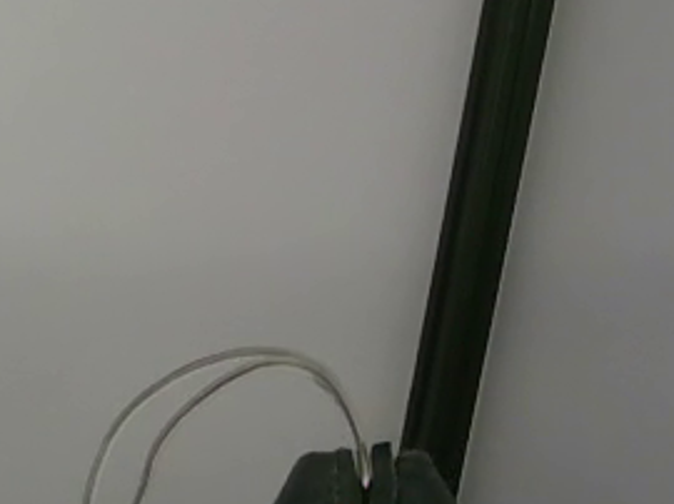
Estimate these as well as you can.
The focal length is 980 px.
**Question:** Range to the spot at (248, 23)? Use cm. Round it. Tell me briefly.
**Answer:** Depth: 49cm.

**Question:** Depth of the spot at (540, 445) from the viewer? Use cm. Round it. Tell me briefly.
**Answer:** The camera is 54cm from the spot at (540, 445).

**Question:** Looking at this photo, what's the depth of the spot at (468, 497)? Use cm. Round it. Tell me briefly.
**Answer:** The depth is 59cm.

